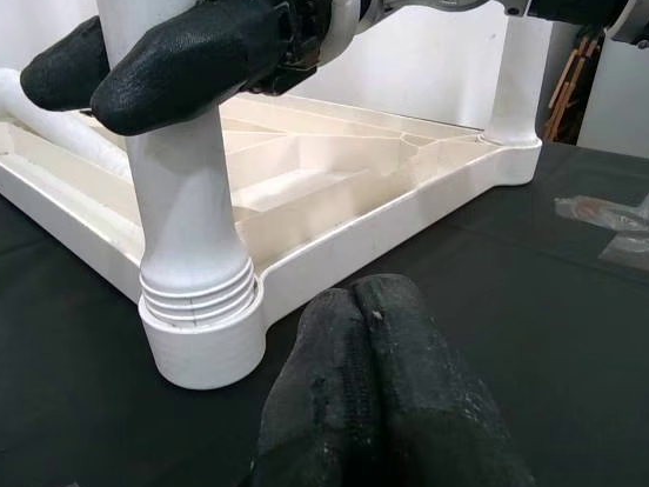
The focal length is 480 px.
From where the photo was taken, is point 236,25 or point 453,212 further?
point 453,212

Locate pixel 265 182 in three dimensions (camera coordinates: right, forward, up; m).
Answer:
(-0.051, 0.419, 0.052)

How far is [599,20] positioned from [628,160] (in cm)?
35.0

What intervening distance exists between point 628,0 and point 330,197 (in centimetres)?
18.6

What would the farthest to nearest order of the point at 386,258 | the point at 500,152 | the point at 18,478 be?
the point at 500,152 > the point at 386,258 > the point at 18,478

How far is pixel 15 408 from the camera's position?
8.28 inches

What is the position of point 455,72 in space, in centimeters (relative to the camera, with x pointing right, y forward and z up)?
(19.0, 69.9, 24.8)

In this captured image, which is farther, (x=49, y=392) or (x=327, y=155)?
(x=327, y=155)

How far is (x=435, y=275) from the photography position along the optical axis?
297 mm

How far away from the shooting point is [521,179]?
0.425 m

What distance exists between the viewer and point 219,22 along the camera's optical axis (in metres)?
0.143

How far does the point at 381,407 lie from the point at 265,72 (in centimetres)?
13.7

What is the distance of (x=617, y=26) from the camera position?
0.656ft

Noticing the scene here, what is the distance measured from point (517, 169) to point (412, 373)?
40.2cm

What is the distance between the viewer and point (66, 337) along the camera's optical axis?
25.3 cm

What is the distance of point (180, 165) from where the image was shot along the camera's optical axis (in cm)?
17.0

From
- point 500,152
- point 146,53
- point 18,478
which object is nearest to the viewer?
point 146,53

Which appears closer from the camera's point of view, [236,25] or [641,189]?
[236,25]

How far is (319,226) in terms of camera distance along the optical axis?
0.317 m

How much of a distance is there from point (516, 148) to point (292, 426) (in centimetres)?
41.7

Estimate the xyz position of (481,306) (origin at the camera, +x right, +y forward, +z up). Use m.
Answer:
(0.088, 0.269, -0.035)

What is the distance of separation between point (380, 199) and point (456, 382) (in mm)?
306

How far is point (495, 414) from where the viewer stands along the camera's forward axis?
0.062 meters
